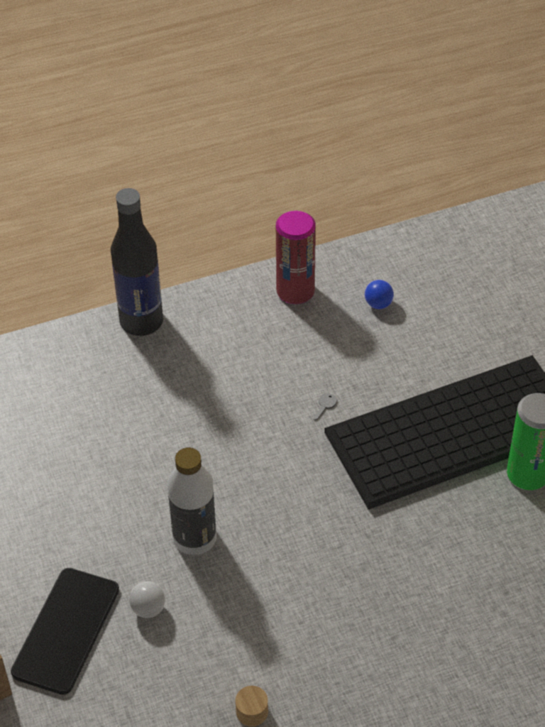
1. Give the 3D distance separating the keyboard at pixel <435, 433> and the can at pixel <295, 256>. Report lengths in centimetres.
Roughly 30 centimetres.
2. Find the distance between the ball at pixel <379, 294> and the cylinder at pixel <251, 706>. Report lengths in centimetres.
It comes to 63 centimetres.
3. What's the camera depth reading for the ball at pixel <379, 294> (centimetres)?
That's 214 centimetres.
4. the depth at point <42, 678> (centimetres)?
Its depth is about 181 centimetres.
5. How far is point <180, 363> from me, looking through this camera (centimetres)?
212 centimetres or so.
6. Say the depth of the cylinder at pixel <251, 706>. Report lengths in centimetres.
Depth: 176 centimetres.
7. Seen from the camera, which is farther off, point <372, 305> or point <257, 259>?
Point <257, 259> is the more distant one.
8. How far from point <180, 363> is point <257, 259> (centimetres)?
Around 143 centimetres, point to point.
